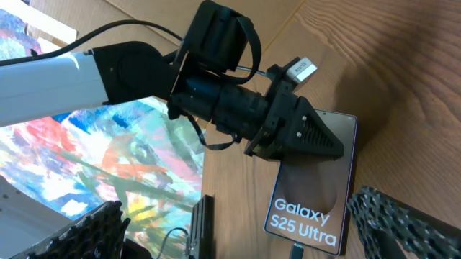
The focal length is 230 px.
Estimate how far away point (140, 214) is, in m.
1.210
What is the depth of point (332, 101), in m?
0.336
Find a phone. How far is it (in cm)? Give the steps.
Pixel: (307, 213)
Edges: (278, 173), (352, 187)
Apparent size = sqrt((352 - 278)**2 + (187 - 173)**2) = 75 px
True size ~ 7.7 cm
Distance from the camera = focal length * true size / apparent size = 230 * 7.7 / 75 = 23.6 cm
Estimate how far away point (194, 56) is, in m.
0.251
